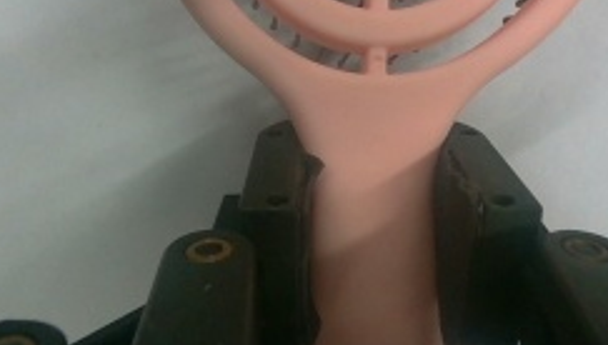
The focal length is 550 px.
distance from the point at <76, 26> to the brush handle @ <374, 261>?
3.4 inches
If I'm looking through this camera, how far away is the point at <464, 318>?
2.8 inches
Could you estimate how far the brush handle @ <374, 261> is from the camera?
3.2 inches
